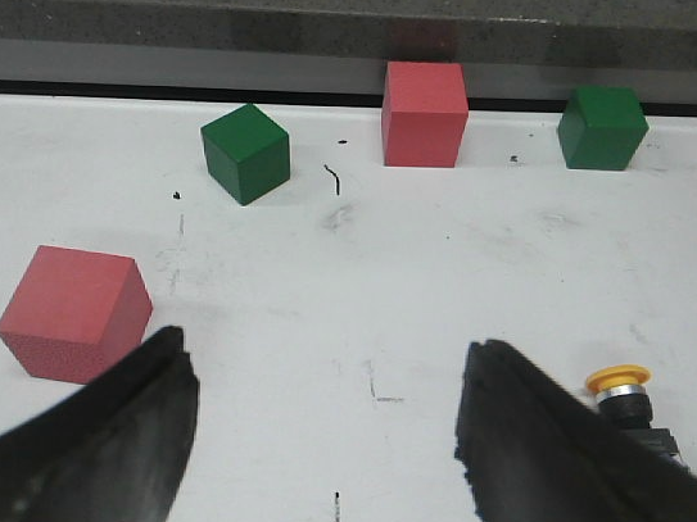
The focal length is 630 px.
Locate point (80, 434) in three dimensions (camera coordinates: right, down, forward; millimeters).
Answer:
(-33, 21, 78)

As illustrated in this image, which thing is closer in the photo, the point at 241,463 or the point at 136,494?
the point at 136,494

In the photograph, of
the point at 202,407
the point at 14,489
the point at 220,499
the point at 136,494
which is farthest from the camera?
the point at 202,407

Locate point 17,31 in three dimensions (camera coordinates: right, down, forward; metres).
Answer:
(-0.261, -0.181, 0.490)

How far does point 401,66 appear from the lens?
1.620 feet

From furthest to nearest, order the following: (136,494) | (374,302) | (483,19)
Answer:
1. (483,19)
2. (374,302)
3. (136,494)

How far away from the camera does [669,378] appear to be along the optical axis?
41.7 centimetres

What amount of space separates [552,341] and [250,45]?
323 mm

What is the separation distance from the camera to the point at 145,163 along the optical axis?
1.644 feet

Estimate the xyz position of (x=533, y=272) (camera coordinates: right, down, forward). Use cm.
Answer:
(13.4, 0.8, 46.0)

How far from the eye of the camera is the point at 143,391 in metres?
0.091

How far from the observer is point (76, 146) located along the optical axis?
50.7cm

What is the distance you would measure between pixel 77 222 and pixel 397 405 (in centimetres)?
26.7

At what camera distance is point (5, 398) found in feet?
1.256

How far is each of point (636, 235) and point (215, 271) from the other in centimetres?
31.8

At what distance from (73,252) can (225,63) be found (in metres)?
0.225

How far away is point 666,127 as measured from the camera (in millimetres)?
557

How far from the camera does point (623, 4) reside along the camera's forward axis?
500mm

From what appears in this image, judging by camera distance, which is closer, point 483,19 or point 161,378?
point 161,378

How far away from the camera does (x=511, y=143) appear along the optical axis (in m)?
0.536

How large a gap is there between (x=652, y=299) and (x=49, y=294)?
396 millimetres

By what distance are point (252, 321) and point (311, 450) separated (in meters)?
0.096

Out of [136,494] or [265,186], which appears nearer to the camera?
[136,494]
